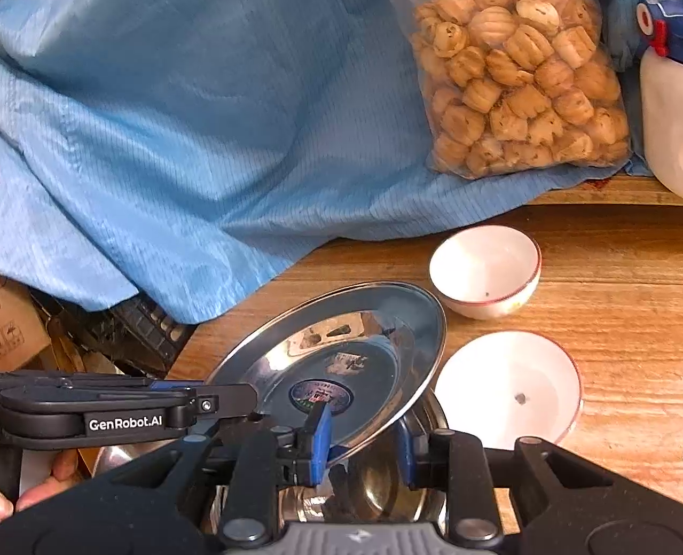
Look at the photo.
depth of pixel <128, 273>
(in cm) Roughly is fine.
37 cm

Need depth of pixel <101, 437> from the camera. (in cm) Roughly is fine.
13 cm

Where along the depth axis is pixel <254, 54>, counting from the camera, in cm? Roughly is fine.
31 cm

Relative to the camera, is pixel <247, 496> farther off than pixel <250, 114>? True or false?
false

Pixel <580, 159> is how far from the camera, in cm? Roughly is fine.
24 cm

Distance, pixel <254, 54> to pixel <128, 273>, in cm? Roughly is fine.
25 cm

Can you tell how far pixel <108, 207> is from the camera, in cm? Roughly is fine.
35 cm

Roughly how far is pixel <247, 496> from pixel <101, 437> in the actual scene, in cm? Roughly is fine.
11 cm

